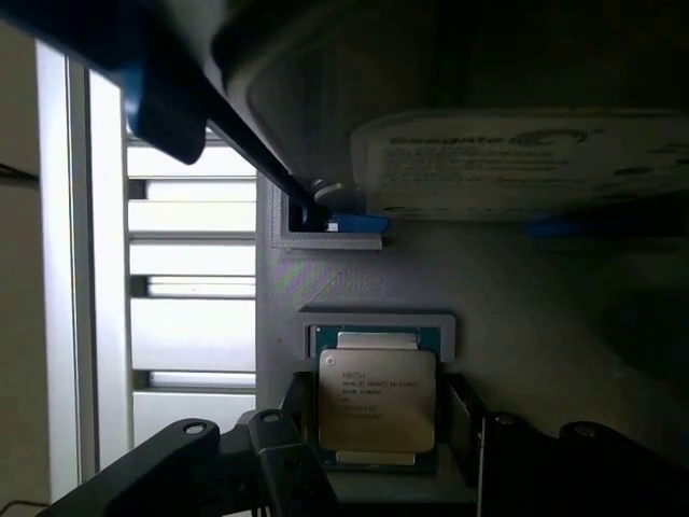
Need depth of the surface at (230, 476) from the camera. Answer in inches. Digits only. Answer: 4
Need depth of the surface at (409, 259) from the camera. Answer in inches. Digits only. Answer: 6
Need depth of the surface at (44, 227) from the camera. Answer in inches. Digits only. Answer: 7
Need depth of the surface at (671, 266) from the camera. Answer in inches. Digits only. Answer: 6
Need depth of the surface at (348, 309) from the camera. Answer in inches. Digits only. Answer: 6
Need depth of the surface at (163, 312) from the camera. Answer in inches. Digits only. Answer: 7
